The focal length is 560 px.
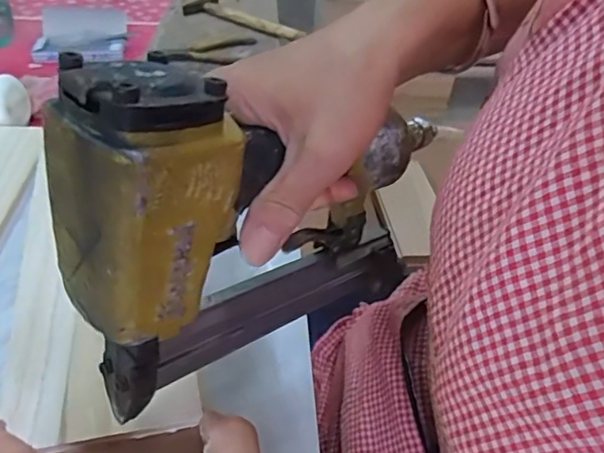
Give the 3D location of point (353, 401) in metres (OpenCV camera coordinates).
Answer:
(0.035, 0.118, 0.376)

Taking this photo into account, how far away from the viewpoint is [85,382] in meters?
0.299

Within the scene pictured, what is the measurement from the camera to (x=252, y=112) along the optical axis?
0.248 metres

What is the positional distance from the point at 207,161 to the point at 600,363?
0.445 ft

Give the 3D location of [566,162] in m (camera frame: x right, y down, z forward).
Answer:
(0.078, -0.019, 0.165)

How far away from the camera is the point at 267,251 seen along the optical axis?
24.8cm

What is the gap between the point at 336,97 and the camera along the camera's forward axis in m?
0.238

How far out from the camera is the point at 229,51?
82.7 cm

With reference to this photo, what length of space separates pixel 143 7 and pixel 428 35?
0.858 m

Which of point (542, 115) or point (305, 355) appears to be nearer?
point (542, 115)

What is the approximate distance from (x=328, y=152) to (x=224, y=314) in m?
0.105

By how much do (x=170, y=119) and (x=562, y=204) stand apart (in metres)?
0.125

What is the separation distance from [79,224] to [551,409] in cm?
16.2

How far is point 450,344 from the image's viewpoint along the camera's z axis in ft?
0.626

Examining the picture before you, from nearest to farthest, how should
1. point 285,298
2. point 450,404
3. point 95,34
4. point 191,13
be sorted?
point 450,404 → point 285,298 → point 95,34 → point 191,13

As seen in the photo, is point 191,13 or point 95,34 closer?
point 95,34

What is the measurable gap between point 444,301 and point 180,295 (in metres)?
0.103

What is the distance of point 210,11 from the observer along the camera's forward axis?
972 millimetres

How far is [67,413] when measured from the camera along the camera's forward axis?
0.284m

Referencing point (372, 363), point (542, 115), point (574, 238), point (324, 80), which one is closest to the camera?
point (574, 238)

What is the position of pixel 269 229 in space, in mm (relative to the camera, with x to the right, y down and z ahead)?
(-14, 1, 248)

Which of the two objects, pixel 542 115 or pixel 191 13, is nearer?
pixel 542 115

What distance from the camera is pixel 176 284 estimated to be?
0.217 m
